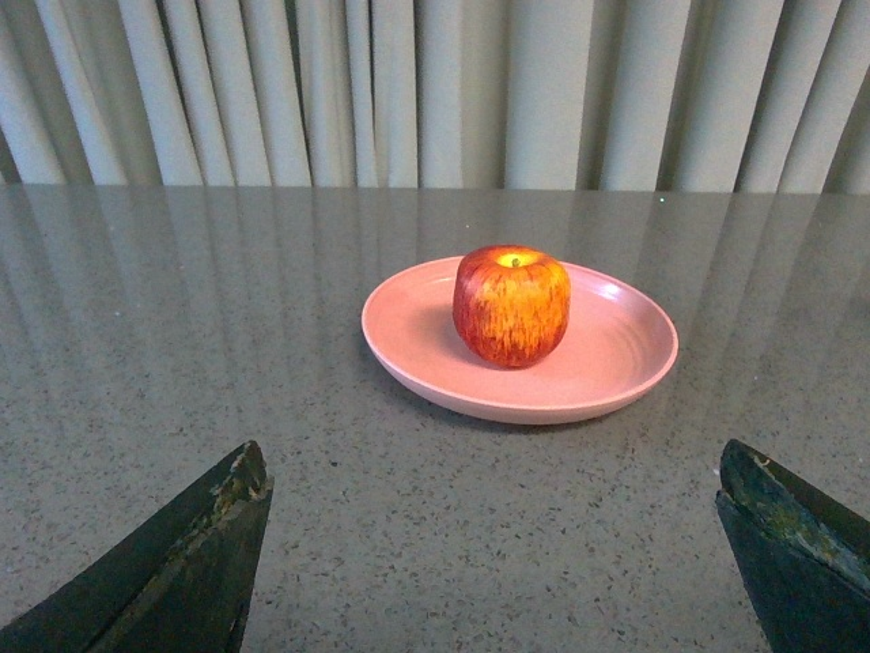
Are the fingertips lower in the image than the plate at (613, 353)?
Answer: yes
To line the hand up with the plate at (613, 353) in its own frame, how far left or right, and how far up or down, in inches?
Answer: 4.2 right / 4.5 down
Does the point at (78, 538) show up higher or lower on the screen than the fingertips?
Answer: lower
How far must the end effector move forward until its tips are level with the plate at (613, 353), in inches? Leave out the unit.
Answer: 8.6
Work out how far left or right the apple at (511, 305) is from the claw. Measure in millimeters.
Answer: 34 right
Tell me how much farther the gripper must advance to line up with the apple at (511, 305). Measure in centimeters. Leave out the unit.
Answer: 18.8
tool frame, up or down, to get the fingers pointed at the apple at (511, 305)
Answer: down
